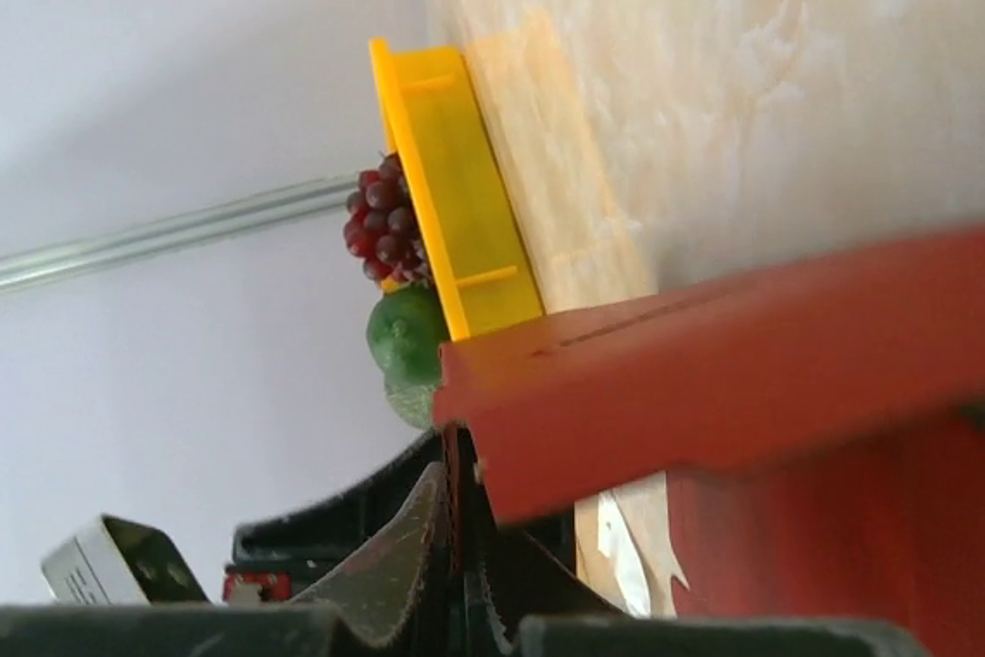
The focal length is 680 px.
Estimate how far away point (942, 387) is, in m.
0.089
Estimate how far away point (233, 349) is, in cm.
80.6
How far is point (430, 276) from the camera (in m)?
0.493
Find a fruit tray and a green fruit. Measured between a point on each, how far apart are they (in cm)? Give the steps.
Fruit tray: pixel (433, 126), depth ≈ 45.3 cm
Green fruit: pixel (406, 326), depth ≈ 42.0 cm
Difference in the image plane ≈ 13.8 cm
Depth difference = 45.3 - 42.0 = 3.3 cm
Total distance = sqrt(difference in the image plane^2 + depth difference^2) = sqrt(13.8^2 + 3.3^2) = 14.2 cm
